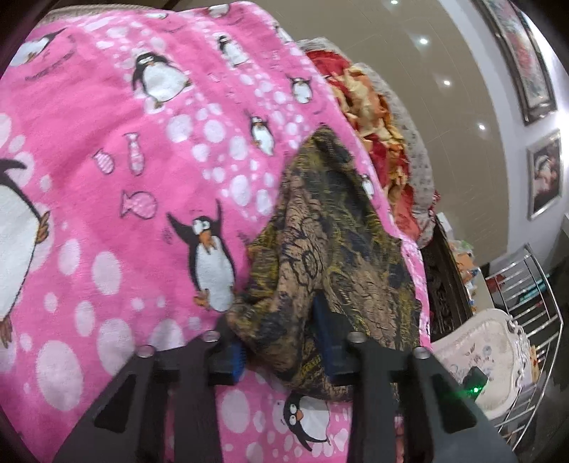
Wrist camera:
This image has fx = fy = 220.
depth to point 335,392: 11cm
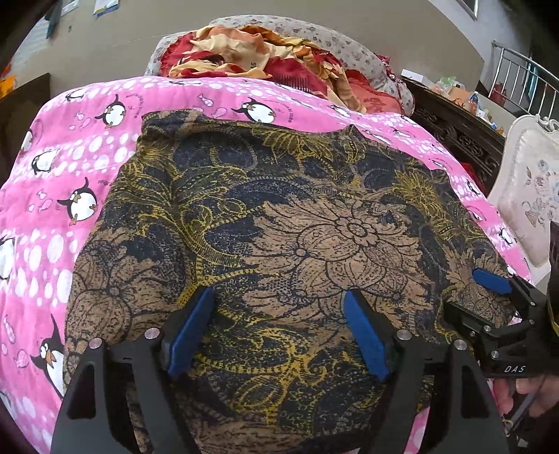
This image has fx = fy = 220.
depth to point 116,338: 7cm
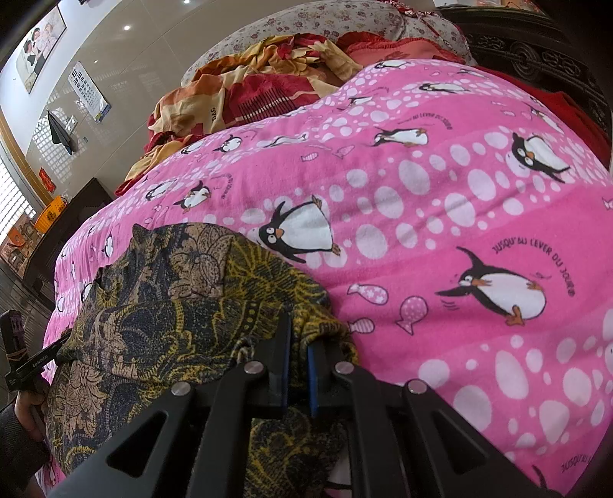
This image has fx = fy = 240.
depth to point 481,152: 10cm
